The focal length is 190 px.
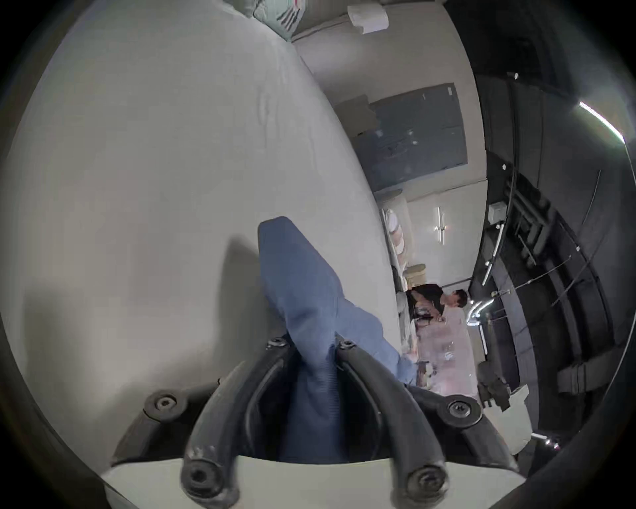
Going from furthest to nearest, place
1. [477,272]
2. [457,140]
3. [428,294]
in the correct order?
[477,272] > [457,140] > [428,294]

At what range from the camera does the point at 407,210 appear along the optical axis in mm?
3163

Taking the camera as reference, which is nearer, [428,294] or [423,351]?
[428,294]

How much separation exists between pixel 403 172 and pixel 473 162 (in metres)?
1.40

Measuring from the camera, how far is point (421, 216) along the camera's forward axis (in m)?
3.38

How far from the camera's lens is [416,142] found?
2.33 meters

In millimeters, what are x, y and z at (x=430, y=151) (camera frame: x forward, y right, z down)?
(2391, 1802, -1658)

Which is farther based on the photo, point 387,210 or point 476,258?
point 476,258

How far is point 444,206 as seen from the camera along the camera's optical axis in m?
3.11

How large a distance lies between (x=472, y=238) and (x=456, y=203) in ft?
4.36

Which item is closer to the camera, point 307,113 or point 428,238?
point 307,113

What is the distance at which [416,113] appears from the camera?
1.98 meters

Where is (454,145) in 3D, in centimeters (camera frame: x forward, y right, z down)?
(220.5, 222.2, -177.3)

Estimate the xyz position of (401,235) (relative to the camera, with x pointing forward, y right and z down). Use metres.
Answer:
(3.206, 1.506, -0.336)

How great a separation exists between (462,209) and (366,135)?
2.52m

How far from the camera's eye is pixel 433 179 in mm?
2744

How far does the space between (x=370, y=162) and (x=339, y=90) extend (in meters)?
1.24

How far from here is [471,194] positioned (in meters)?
2.78

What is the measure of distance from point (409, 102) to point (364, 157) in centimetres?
114.2

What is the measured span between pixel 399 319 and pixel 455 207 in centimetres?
283.4

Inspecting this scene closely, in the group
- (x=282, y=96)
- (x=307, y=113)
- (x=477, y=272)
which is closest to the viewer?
(x=282, y=96)

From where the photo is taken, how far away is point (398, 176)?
284.4 cm

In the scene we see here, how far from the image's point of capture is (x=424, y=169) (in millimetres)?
2655
